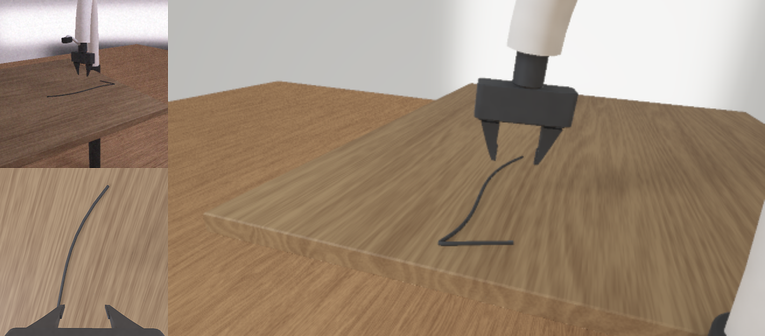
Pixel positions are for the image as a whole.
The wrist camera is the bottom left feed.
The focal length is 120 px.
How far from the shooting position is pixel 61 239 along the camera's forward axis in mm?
234

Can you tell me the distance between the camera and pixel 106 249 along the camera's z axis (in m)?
0.230

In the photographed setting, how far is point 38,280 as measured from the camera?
0.239 m

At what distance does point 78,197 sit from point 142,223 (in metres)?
0.127

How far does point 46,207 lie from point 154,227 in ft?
0.670

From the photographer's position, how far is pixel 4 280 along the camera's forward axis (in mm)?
242

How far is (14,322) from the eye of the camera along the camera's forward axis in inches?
9.60

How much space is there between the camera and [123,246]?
0.748ft

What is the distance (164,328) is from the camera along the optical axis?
0.749 feet

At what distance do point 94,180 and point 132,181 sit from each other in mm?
69

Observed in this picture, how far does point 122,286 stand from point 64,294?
111 millimetres

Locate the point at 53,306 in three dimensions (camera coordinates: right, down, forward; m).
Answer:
(-0.060, 0.106, 0.239)

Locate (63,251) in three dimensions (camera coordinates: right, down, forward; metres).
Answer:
(-0.038, -0.002, 0.234)

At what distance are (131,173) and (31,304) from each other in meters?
0.309

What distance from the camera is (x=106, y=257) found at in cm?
23.0

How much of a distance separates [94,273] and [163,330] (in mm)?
167

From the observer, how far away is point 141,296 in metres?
0.229

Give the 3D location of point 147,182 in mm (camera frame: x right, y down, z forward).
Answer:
(115, -126, 222)
